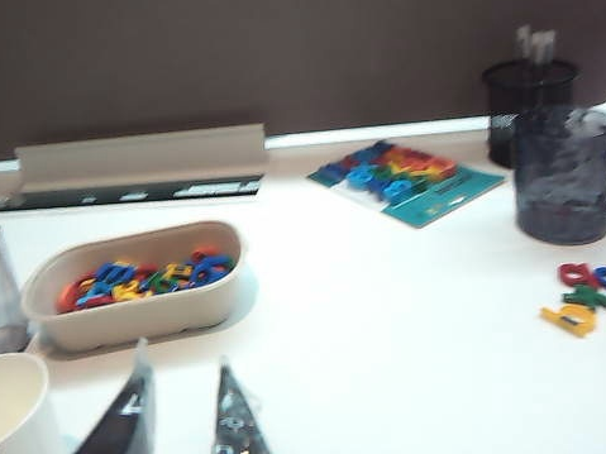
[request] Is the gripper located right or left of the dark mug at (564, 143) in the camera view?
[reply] left
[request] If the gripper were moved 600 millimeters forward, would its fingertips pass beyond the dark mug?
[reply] yes
